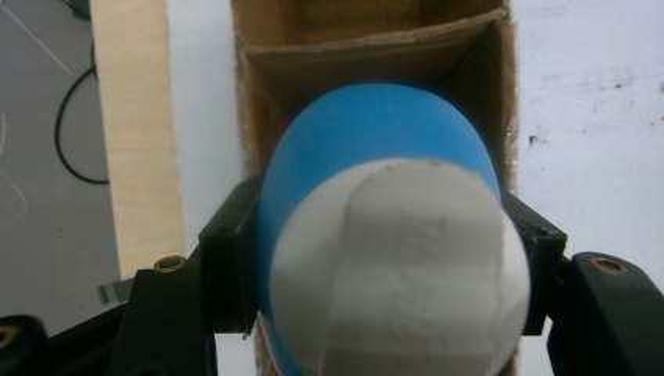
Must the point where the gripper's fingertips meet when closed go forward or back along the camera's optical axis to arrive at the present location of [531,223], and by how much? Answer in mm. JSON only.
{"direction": "back", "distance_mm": 33}

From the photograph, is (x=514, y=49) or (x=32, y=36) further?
(x=32, y=36)

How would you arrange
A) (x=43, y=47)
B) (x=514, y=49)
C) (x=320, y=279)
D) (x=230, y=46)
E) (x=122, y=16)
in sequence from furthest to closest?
(x=43, y=47) > (x=122, y=16) > (x=230, y=46) > (x=514, y=49) > (x=320, y=279)

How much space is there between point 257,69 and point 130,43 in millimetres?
260

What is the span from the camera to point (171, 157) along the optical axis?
321 millimetres

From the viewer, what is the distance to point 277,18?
0.194m

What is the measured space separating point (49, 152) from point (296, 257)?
1.330 meters

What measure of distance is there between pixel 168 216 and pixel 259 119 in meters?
0.234

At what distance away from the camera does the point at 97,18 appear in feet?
1.074

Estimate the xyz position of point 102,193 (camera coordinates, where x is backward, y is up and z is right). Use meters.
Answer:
(-1.043, -0.016, -0.710)

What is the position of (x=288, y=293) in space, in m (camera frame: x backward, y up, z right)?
(-0.063, -0.019, -0.008)

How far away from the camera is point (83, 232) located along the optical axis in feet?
3.474

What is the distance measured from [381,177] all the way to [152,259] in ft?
1.109

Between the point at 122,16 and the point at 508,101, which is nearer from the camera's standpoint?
the point at 508,101

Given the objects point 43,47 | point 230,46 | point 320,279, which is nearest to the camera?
point 320,279

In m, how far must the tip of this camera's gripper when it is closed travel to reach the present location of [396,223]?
0.054

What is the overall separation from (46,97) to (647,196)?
4.613 feet

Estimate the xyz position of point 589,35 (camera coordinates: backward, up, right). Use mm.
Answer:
(-265, 120, 202)

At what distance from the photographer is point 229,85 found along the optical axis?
0.983 feet

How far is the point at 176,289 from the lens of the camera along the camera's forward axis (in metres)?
0.066

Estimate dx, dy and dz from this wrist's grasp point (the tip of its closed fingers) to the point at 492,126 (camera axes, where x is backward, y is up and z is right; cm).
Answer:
(-1.5, 3.1, 5.1)

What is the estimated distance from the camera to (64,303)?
1082 mm

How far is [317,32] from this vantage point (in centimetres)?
28.2

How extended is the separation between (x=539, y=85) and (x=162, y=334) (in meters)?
0.308

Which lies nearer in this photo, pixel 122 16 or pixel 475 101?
pixel 475 101

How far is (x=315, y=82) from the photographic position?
16.2cm

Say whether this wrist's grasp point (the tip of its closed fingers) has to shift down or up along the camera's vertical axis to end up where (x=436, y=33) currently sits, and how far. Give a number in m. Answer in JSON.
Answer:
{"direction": "up", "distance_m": 0.062}
